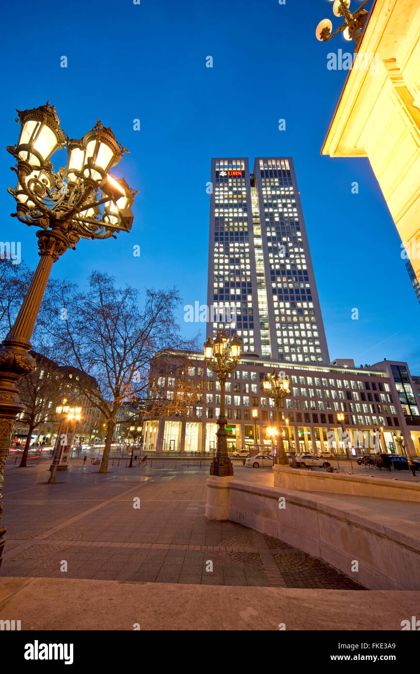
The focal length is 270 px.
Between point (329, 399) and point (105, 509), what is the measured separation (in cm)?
6627

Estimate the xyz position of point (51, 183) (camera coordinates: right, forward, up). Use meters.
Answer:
(-2.87, 4.86, 2.79)

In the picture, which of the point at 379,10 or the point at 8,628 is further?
the point at 379,10

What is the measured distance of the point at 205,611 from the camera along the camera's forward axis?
1.85m

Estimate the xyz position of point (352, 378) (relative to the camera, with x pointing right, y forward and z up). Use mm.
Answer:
(36645, 68875, -10800)

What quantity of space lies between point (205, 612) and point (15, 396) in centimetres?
267

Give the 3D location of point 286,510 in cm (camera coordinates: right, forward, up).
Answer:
(165, 575, -373)

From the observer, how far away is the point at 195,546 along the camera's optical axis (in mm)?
5371

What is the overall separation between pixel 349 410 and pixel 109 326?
64098mm

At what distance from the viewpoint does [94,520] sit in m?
7.16

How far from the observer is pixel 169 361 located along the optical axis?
25500 millimetres

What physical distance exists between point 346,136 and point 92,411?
248 feet

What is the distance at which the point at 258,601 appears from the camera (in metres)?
1.99

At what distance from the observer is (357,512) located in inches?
151

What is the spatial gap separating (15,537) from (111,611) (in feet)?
18.3

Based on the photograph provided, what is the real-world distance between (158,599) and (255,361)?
64141mm

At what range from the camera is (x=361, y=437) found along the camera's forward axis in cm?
6306

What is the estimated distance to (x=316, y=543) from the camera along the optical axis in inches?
195

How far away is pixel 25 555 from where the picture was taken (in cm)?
474
